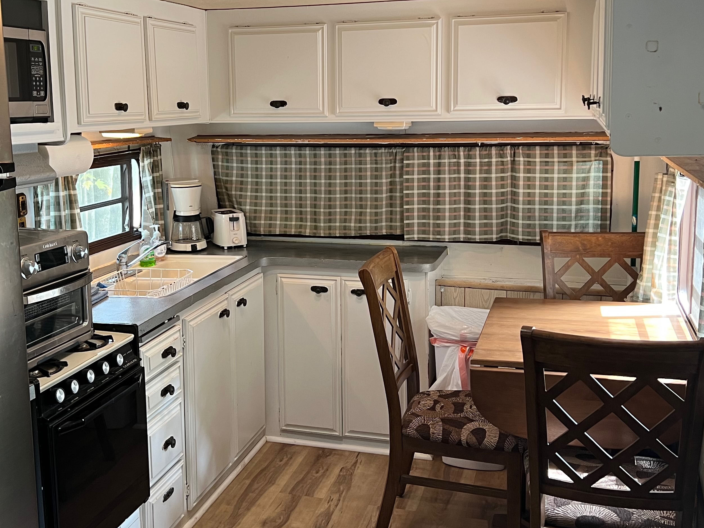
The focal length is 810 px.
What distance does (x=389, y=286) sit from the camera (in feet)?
11.1

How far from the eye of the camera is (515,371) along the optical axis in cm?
264

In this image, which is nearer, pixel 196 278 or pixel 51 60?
pixel 51 60

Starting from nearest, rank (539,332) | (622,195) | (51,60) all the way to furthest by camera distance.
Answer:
(539,332) → (51,60) → (622,195)

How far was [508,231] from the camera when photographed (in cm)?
411

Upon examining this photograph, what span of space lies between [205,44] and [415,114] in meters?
1.12

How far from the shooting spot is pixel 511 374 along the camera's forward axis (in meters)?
2.64

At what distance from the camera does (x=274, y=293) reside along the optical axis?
407 centimetres

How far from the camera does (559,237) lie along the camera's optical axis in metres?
3.71

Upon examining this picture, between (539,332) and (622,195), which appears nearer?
(539,332)

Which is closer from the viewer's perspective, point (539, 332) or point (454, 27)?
point (539, 332)

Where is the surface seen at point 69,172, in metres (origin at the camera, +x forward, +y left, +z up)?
(2.77, 0.99, 0.32)

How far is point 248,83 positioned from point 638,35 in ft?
8.29

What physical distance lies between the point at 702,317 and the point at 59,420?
6.09 ft

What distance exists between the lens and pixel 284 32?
391 cm

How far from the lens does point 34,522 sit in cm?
219

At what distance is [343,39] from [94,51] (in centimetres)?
132

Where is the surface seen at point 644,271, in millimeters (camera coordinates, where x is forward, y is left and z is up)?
(3458, -1224, -28)

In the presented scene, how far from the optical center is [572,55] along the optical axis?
142 inches

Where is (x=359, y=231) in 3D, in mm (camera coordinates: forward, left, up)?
(4306, -40, 178)

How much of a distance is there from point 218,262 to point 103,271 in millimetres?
542

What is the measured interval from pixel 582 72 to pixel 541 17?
31cm

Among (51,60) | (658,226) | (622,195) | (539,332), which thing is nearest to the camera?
(539,332)
